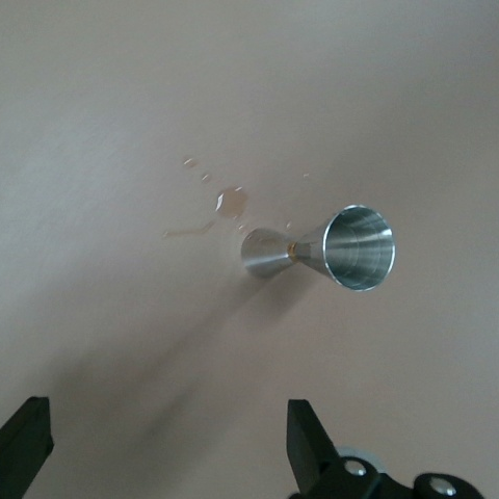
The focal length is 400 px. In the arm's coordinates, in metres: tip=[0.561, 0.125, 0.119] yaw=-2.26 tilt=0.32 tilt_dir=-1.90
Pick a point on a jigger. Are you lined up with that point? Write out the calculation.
Jigger: pixel (322, 250)
Where the gripper would land: (128, 346)
Gap right in the picture ≈ 0.092 m
Gap up in the picture ≈ 0.064 m
Picture right, in the arm's axes = (cos(yaw), sin(yaw)) = (cos(-2.26), sin(-2.26)) = (-0.636, -0.772)
Picture up, in the arm's axes = (-sin(yaw), cos(yaw)) = (0.772, -0.636)
Move = gap right * picture right + gap up * picture up = 0.092 * (-0.636, -0.772) + 0.064 * (0.772, -0.636) = (-0.009, -0.112) m
Goal = tip + move = (0.561, 0.125) + (-0.009, -0.112) = (0.552, 0.013) m
Distance to move = sqrt((-0.009)^2 + (-0.112)^2) = 0.112 m
Lined up (within 0.02 m)? 0.112 >= 0.02, so no
